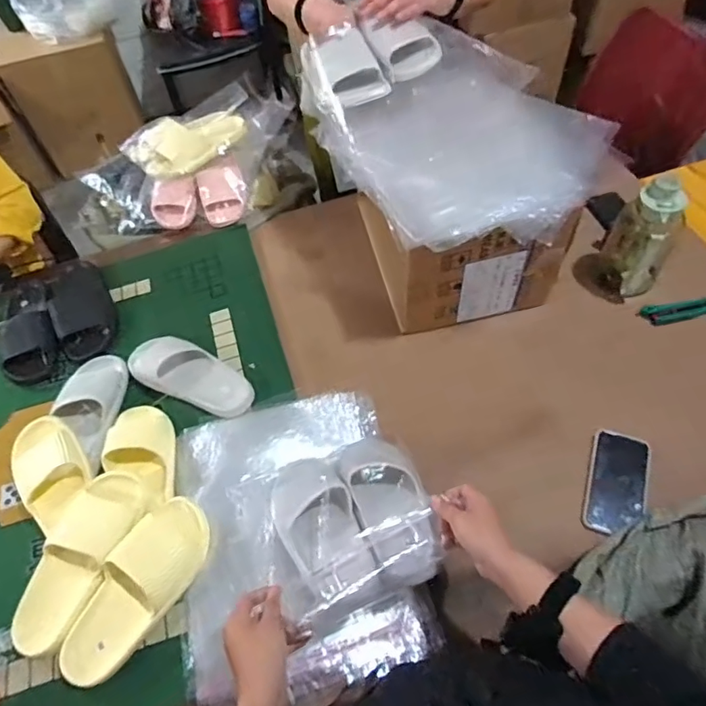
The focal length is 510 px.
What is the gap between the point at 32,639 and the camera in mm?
661

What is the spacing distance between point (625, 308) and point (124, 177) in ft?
3.547

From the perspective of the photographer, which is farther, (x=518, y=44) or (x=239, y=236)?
(x=518, y=44)

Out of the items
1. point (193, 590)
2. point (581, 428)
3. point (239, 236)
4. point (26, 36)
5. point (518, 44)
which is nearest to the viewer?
point (193, 590)

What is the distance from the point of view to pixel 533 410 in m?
0.859

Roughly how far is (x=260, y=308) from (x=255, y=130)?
1.499 feet

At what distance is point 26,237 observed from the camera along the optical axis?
1090 mm

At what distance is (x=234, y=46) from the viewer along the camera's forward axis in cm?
207.1

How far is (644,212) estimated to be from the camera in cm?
81.8

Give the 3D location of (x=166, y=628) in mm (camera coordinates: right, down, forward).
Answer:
(-250, 370, 680)

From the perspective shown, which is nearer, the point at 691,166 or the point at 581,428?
the point at 581,428

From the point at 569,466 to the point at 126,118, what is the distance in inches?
85.27

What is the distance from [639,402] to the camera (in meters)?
0.845

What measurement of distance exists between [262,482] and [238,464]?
6.4 centimetres

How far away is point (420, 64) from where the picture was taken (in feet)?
2.727

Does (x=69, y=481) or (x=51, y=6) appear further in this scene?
(x=51, y=6)

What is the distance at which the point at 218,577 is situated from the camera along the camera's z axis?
697mm

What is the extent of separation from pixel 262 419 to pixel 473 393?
372 millimetres

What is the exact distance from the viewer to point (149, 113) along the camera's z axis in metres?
2.268

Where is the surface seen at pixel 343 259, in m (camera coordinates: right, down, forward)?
(-0.020, -0.190, 1.025)

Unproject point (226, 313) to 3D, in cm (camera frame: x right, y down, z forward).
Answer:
(-24.4, -7.6, 97.5)

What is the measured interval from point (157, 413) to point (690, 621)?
80.9cm

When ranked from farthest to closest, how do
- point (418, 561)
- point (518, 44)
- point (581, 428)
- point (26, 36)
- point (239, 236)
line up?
point (26, 36), point (518, 44), point (239, 236), point (581, 428), point (418, 561)
